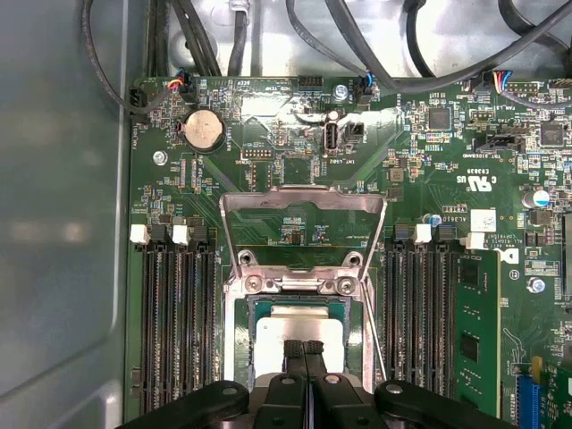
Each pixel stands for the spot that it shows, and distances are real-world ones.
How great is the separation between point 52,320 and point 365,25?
0.211m

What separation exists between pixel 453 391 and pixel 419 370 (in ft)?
0.060

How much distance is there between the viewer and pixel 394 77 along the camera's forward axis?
0.186m

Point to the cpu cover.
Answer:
(304, 197)

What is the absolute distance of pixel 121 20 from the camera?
0.585 ft

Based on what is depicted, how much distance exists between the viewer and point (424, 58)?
0.199 meters

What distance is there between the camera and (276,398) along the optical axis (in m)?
0.100

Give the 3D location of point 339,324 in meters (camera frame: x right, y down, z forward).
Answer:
(0.027, 0.052, 0.173)

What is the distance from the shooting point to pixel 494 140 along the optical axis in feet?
0.571

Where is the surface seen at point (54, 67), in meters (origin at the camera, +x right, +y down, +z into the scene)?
(-0.085, -0.056, 0.130)

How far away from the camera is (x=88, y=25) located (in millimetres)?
146

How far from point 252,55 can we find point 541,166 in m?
0.167

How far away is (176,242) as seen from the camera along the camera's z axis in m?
0.169

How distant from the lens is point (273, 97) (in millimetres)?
186

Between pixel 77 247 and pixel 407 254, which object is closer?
pixel 77 247

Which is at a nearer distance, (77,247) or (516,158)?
(77,247)

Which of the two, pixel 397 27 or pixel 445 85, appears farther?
pixel 397 27

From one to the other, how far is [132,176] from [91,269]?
0.054 metres
